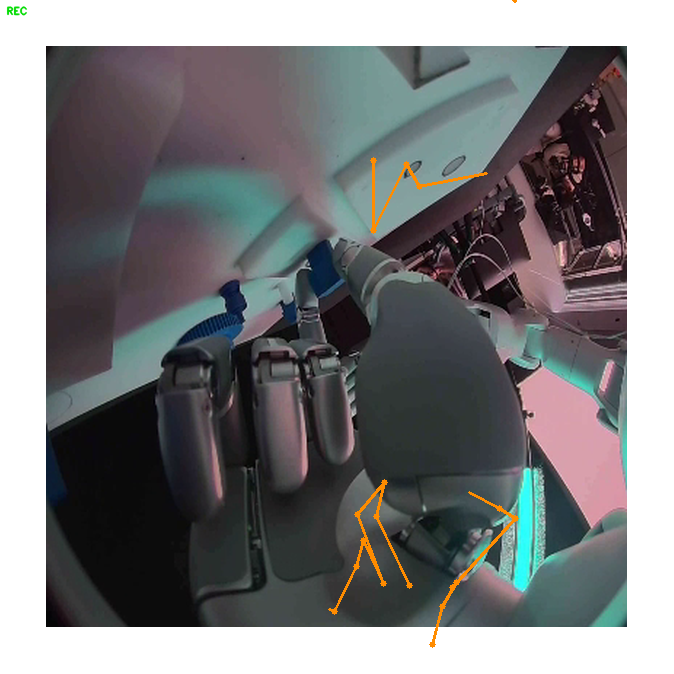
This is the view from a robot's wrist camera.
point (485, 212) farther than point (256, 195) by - 84.9 cm
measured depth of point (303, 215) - 8.9 cm
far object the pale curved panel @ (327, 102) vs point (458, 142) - point (458, 142)
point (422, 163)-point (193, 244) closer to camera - point (193, 244)
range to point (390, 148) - 7.3 cm
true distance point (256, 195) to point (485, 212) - 141.4 cm
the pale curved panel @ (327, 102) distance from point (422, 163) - 7.3 cm
